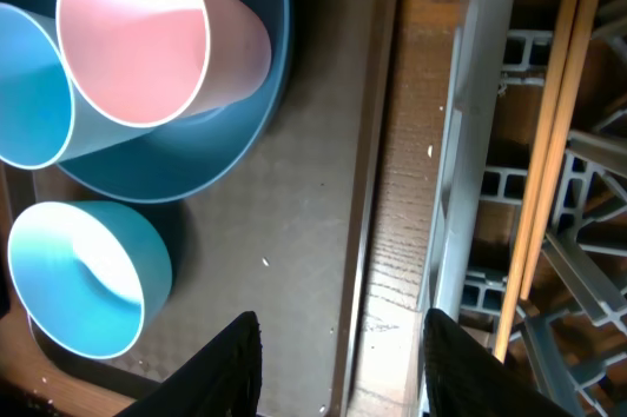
Aligning with the pink cup seen at (139, 80). Lateral correction? Vertical correction (centimeters)?
9.4 centimeters left, 4.9 centimeters up
